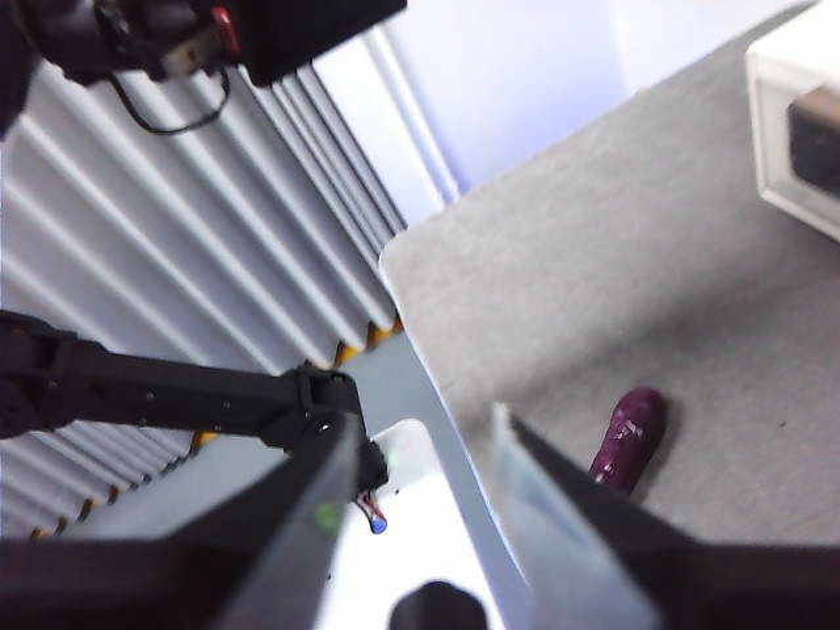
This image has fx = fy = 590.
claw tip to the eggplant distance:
42.2 centimeters
